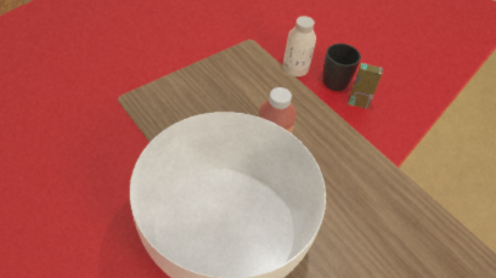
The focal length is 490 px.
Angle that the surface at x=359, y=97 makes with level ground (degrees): 90
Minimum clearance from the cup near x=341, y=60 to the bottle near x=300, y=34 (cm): 2.3
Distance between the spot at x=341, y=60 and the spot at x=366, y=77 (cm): 9.3
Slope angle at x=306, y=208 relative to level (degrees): 73
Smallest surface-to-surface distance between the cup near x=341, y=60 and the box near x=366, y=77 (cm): 1.4
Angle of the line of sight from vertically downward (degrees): 39
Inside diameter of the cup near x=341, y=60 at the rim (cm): 5.3
